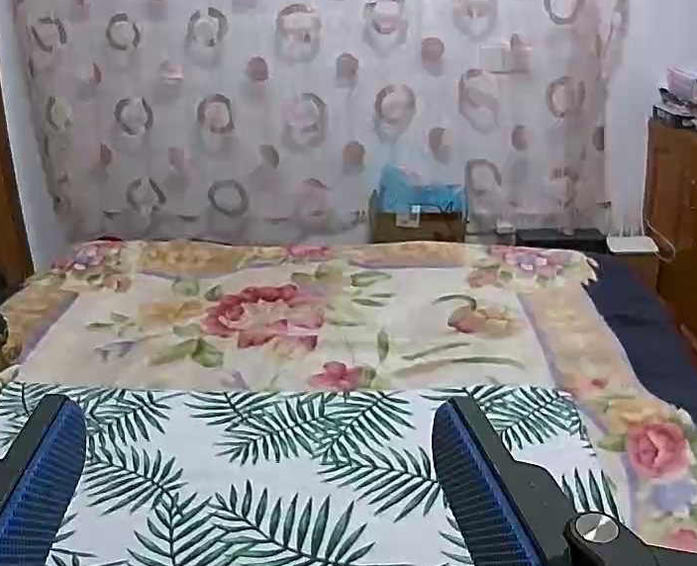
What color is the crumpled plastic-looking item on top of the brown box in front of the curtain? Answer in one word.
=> Blue
how far away is the cardboard box at (411, 224) from the camera in this shot
=> about 189 centimeters
Range to the surface at (149, 131)?
=> about 206 centimeters
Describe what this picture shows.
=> A gripper with two blue-and-black fingers is held over a bed covered in patterned cloths, with a patterned curtain and some boxes behind it.
What's the range from the camera to the floral blanket at (292, 317)?
=> about 123 centimeters
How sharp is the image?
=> Slightly soft and grainy
